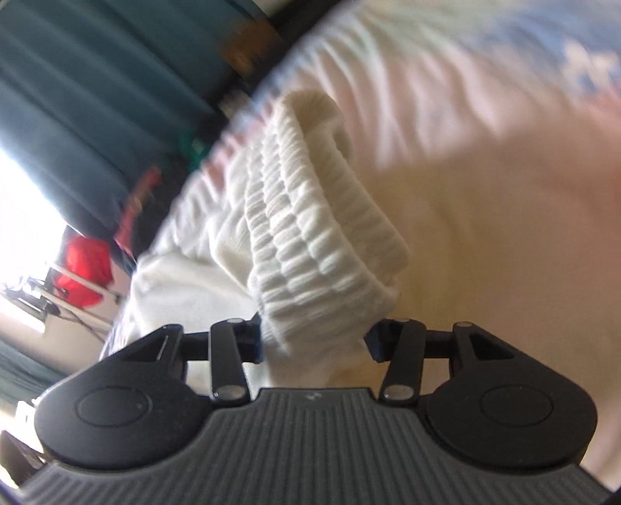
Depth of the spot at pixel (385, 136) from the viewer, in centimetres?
27 cm
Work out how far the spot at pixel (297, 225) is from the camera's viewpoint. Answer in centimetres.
10 cm
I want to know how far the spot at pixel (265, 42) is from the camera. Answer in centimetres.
119 cm
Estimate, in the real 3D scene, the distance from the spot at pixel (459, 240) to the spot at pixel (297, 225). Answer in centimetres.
13 cm
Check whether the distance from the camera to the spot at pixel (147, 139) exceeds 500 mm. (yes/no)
yes
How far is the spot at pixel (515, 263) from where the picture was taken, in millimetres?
142 mm
